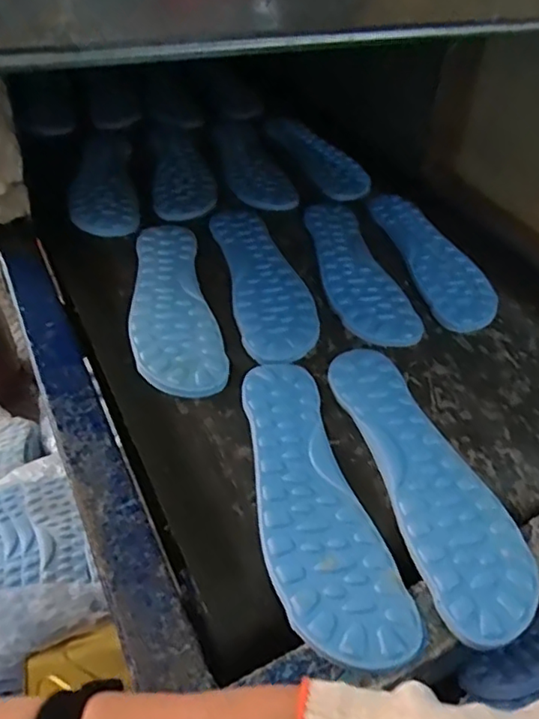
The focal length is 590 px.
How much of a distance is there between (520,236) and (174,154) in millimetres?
495

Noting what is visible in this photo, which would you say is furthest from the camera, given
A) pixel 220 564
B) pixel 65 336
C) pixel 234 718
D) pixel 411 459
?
pixel 65 336

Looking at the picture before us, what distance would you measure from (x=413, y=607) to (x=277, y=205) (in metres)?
0.557

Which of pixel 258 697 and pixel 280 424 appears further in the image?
pixel 280 424

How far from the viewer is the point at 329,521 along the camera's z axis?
1.402 ft

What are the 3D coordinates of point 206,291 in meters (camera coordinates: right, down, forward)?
(-0.066, -0.072, 0.621)

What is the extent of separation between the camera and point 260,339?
569mm

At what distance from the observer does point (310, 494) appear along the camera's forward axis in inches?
17.44

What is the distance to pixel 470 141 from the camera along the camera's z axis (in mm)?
785

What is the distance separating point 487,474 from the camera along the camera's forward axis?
1.596 ft

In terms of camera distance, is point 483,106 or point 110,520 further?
point 483,106

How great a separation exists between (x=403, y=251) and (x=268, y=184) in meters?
0.237

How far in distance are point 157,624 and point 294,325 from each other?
310 millimetres

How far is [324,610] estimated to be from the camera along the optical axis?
376 mm

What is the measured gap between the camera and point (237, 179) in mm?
823

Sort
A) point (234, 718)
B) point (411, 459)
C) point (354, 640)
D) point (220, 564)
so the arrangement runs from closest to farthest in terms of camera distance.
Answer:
point (234, 718) → point (354, 640) → point (220, 564) → point (411, 459)

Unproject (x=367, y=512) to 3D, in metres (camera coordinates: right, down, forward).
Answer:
(0.074, 0.114, 0.441)

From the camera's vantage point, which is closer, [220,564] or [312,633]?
[312,633]

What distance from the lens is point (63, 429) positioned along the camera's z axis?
1.576 ft

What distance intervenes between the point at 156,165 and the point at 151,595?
24.85 inches

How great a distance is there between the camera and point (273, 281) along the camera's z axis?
25.02 inches

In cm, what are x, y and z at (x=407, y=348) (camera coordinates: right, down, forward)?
(13.8, -1.1, 58.5)

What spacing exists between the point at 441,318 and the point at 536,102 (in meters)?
0.320
